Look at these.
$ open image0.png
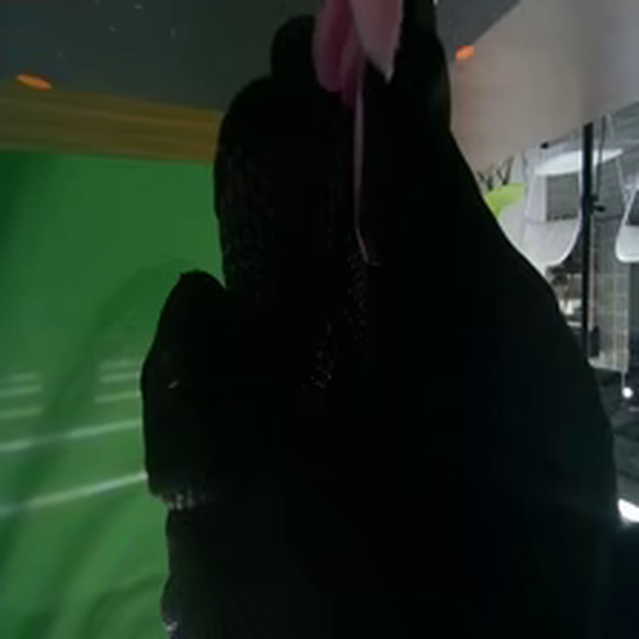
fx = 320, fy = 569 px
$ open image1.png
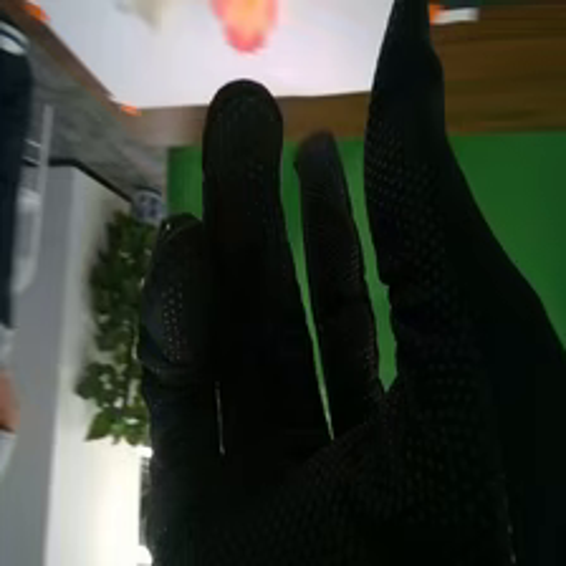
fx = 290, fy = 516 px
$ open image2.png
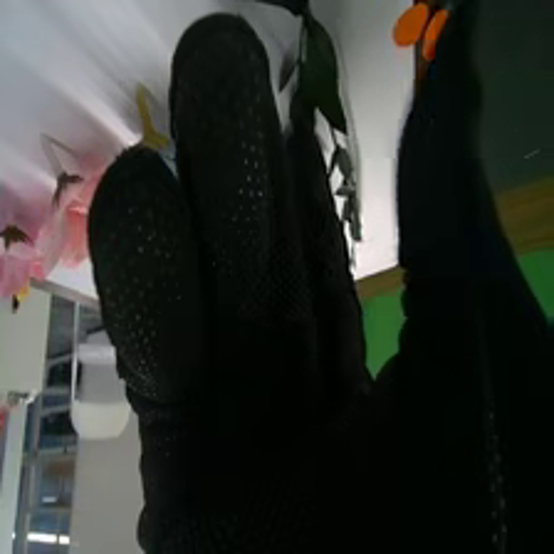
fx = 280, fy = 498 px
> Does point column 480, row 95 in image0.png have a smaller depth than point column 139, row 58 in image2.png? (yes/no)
no
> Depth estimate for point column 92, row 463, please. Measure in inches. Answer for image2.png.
104.1
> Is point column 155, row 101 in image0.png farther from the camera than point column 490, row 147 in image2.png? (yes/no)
yes
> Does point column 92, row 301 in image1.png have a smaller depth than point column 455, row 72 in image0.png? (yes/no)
no
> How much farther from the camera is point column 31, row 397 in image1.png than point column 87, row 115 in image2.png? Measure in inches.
86.4
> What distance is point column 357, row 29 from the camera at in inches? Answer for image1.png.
8.8
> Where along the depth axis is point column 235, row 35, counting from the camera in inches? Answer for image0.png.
8.3
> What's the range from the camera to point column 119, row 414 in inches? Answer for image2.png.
93.0
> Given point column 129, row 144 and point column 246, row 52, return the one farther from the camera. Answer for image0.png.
point column 129, row 144
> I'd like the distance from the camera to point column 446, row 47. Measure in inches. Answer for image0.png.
9.3
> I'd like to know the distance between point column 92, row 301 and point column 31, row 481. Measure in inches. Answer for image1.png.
35.9
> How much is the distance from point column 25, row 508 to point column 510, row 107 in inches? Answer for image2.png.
210.1
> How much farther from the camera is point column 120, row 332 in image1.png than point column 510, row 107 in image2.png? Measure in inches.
104.7
